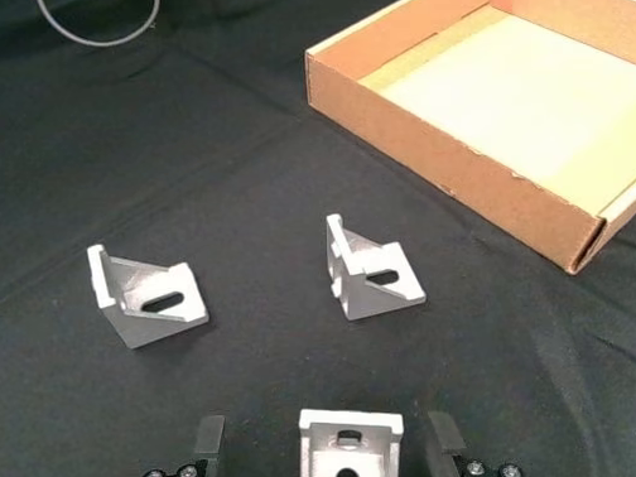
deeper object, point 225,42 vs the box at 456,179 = Point 225,42
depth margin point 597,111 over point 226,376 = 4.5 in
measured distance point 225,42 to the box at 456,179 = 9.1 in
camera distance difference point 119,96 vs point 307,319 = 4.7 in
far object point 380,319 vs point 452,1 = Point 452,1
